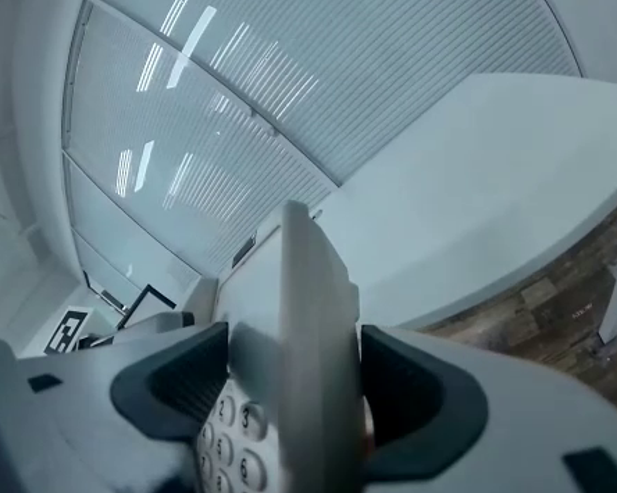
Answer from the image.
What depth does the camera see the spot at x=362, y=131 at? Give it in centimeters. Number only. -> 65.9
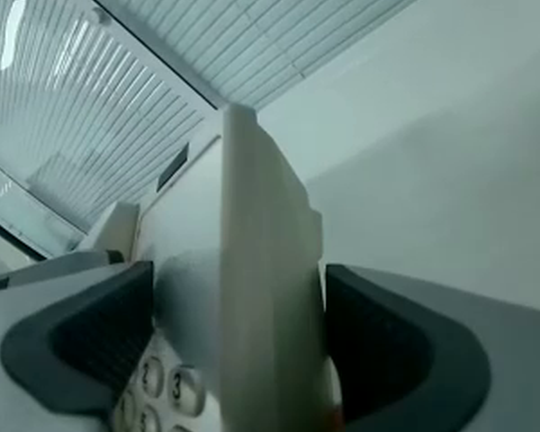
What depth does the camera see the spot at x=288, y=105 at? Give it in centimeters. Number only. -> 41.9
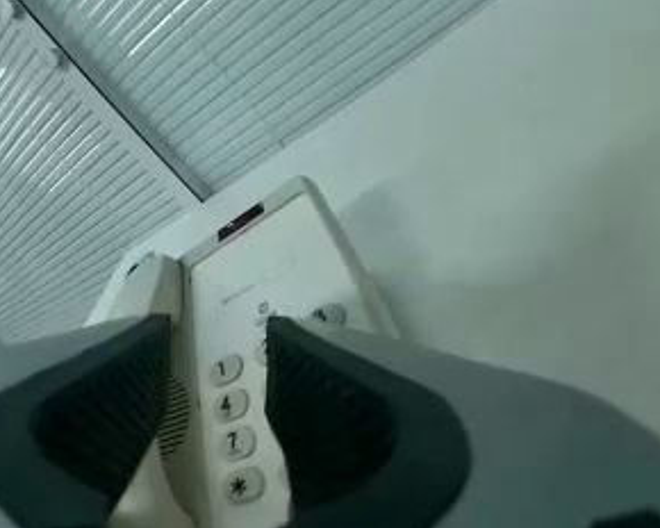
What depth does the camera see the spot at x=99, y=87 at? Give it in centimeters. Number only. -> 37.7
